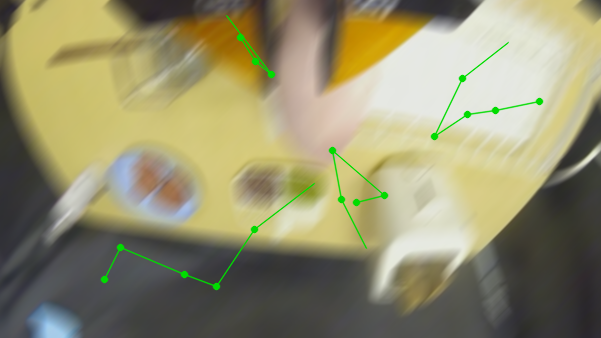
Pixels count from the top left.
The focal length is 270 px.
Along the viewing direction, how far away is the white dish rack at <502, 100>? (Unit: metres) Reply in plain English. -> I'd say 0.318 metres.
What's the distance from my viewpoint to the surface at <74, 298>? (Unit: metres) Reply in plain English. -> It's about 0.474 metres away.
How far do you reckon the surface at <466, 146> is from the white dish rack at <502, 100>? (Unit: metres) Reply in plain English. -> 0.109 metres
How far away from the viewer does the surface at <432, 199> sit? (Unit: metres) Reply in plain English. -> The depth is 0.344 metres.
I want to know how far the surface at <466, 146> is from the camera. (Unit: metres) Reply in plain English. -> Estimated at 0.384 metres.
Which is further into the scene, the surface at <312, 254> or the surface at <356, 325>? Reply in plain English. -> That would be the surface at <312, 254>.
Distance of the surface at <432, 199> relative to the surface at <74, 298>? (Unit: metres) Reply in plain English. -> Around 0.883 metres.
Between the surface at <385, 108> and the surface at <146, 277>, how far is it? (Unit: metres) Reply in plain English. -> Approximately 0.713 metres.
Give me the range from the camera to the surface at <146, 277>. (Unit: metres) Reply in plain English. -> I'd say 0.595 metres.
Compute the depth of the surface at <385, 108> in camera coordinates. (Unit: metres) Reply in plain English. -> The surface at <385, 108> sits about 0.355 metres away.
